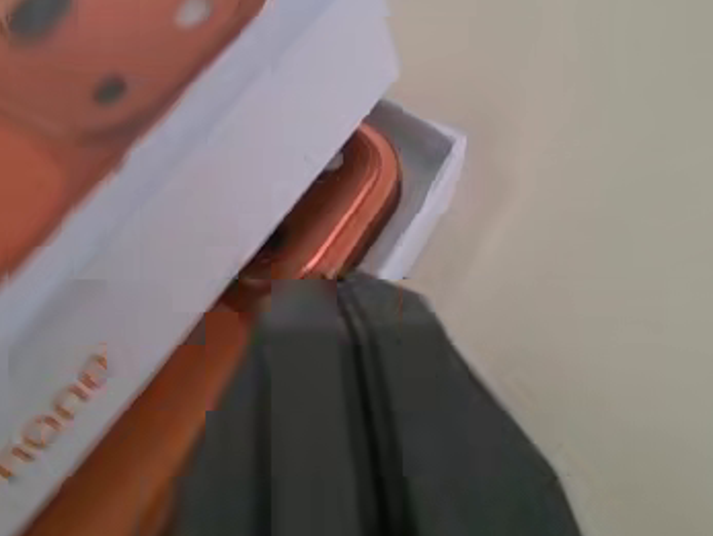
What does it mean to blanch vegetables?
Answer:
Boil briefly, then cool in ice water
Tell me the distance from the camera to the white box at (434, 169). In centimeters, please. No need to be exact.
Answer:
15
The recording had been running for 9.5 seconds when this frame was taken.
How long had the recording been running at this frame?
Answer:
9.5 seconds
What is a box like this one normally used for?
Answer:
Packaging and protecting a product
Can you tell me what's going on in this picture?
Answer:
A white box with its lid partly off shows an orange object inside that looks like a phone. A dark gripper reaches in from the bottom of the view. Everything is set against a plain, pale surface.
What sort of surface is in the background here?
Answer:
A plain, pale beige surface
